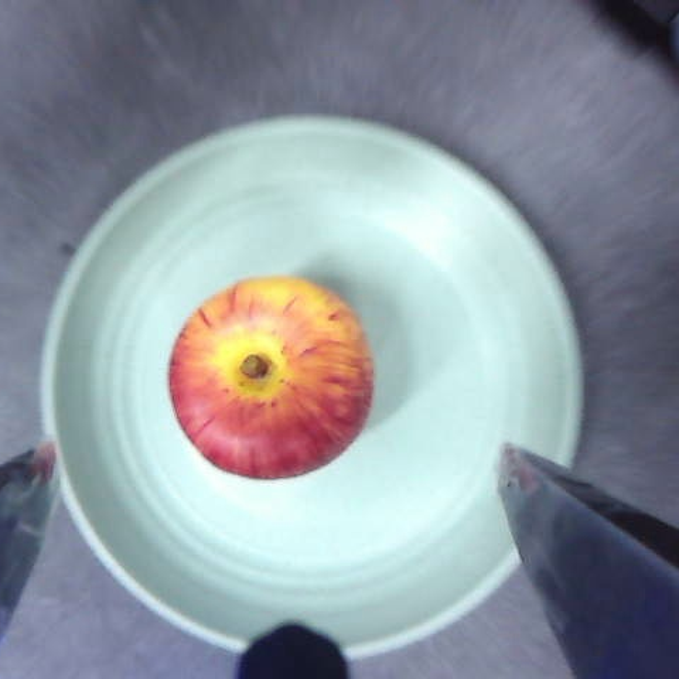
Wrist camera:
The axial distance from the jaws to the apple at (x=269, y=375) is 6 cm.
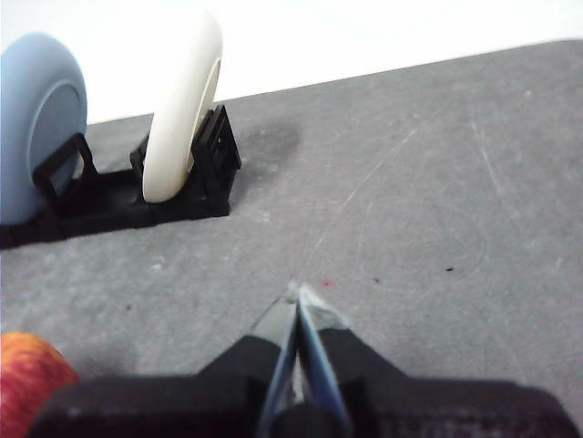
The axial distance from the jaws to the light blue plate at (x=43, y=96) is 28 cm.
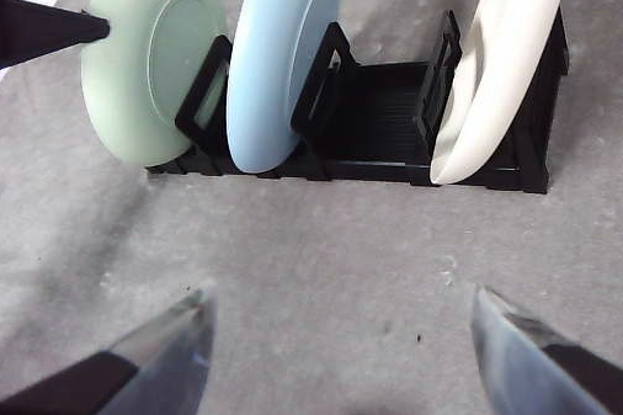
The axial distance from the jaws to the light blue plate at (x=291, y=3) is 25 cm.
